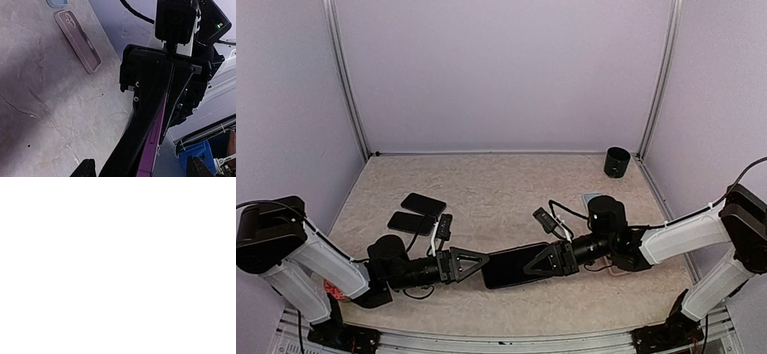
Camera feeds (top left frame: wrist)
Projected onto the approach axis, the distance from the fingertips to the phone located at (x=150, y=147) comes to 0.8 cm.
